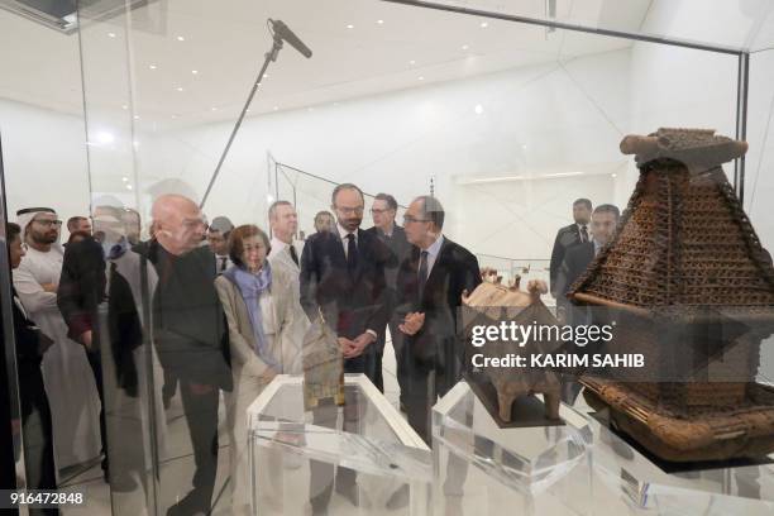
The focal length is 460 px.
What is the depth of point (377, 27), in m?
2.452
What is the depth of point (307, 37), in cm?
246.5
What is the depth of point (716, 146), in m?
1.784
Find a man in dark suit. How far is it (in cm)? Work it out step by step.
Pixel: (431, 310)
Opposite edges: (426, 442), (434, 199)
Size in the image = sqrt((434 - 426)^2 + (442 - 199)^2) = 243 px
Physical size ≈ 133.3 cm
Depth = focal length * physical size / size in the image = 460 * 133.3 / 243 = 252.3 cm
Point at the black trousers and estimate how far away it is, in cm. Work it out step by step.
Pixel: (330, 423)
Opposite edges: (316, 509), (369, 345)
Size in the image = sqrt((369 - 316)^2 + (509 - 345)^2) = 172 px
Physical size ≈ 89.7 cm
Depth = focal length * physical size / size in the image = 460 * 89.7 / 172 = 239.9 cm
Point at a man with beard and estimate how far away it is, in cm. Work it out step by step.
Pixel: (65, 349)
Opposite edges: (29, 210), (85, 460)
Size in the image = sqrt((85 - 29)^2 + (460 - 210)^2) = 256 px
Physical size ≈ 146.3 cm
Depth = focal length * physical size / size in the image = 460 * 146.3 / 256 = 262.9 cm
